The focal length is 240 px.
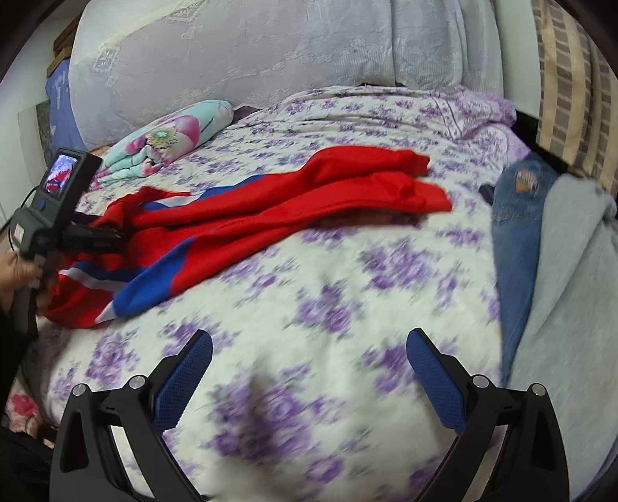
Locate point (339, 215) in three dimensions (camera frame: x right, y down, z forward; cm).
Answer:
(3.6, -4.2, 27.9)

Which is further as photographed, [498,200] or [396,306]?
[498,200]

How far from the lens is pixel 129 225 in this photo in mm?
266

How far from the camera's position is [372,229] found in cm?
25.7

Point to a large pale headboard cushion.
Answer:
[269, 49]

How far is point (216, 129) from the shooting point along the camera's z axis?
68.8cm

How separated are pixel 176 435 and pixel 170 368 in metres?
0.085

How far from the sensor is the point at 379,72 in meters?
0.590

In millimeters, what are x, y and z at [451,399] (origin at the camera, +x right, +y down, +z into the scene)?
(50, 50, 61)

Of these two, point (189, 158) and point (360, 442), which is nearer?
point (360, 442)

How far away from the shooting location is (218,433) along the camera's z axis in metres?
0.107

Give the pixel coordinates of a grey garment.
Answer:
(574,291)

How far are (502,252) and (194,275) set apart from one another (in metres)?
0.301

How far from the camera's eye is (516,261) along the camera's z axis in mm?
159

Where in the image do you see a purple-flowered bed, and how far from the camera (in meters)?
(328,310), 0.177 meters

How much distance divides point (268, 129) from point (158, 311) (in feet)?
2.068

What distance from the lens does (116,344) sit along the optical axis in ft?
0.515

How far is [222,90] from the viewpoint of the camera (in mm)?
721

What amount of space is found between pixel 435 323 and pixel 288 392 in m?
0.118

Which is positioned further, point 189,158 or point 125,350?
point 189,158

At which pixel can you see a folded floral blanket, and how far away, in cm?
(168, 140), 48.9 cm
